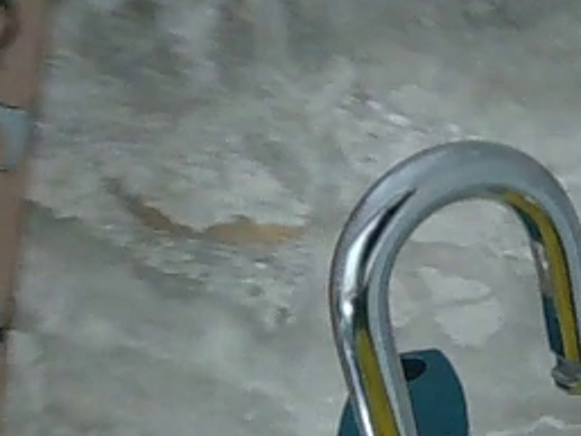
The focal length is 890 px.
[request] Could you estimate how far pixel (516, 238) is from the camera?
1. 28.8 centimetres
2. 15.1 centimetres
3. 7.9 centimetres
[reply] 2.
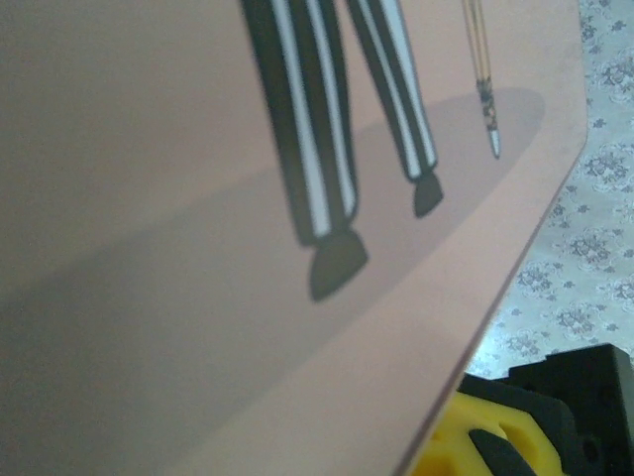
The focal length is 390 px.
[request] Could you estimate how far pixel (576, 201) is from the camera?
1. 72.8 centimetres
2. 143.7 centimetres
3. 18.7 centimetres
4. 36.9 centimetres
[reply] 2.
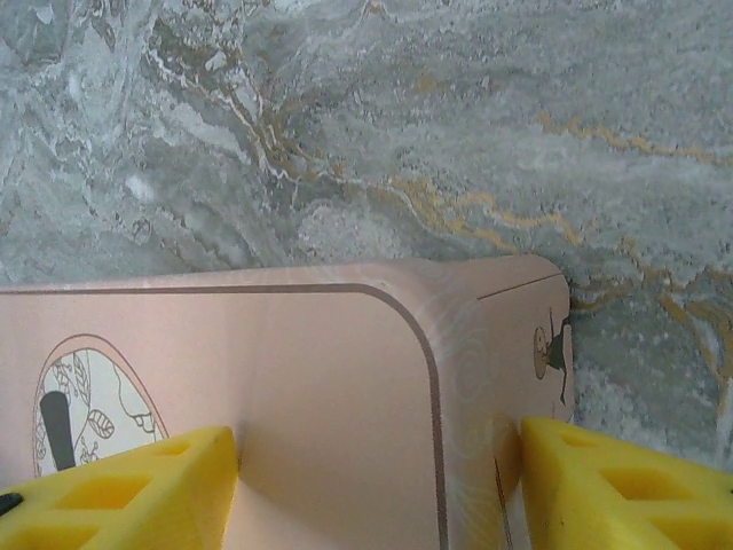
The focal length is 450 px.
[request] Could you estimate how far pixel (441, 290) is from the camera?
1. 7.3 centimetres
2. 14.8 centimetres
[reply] 1.
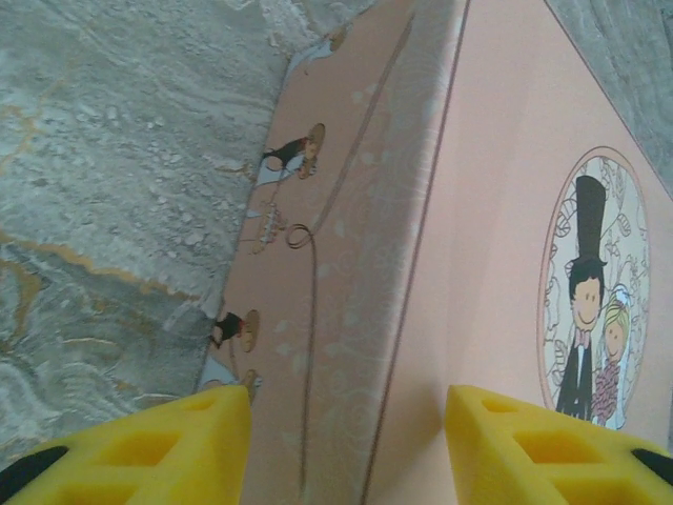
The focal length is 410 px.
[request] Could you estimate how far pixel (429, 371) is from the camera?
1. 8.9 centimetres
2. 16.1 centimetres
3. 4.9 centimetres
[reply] 1.
